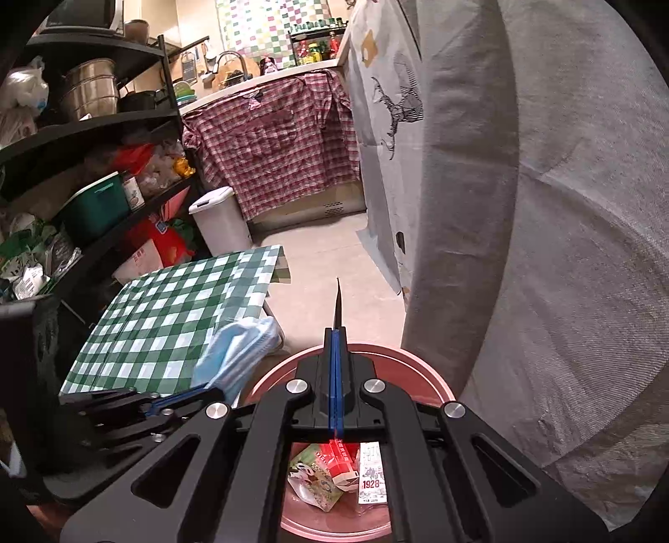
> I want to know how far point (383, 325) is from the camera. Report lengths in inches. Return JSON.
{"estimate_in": 28.0}
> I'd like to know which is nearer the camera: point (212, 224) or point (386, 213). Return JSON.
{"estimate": "point (386, 213)"}
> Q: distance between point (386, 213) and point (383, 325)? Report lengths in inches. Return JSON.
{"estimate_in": 12.7}
